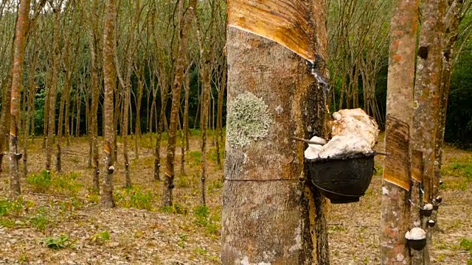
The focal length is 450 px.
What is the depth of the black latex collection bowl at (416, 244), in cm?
327.3
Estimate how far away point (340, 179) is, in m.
1.438
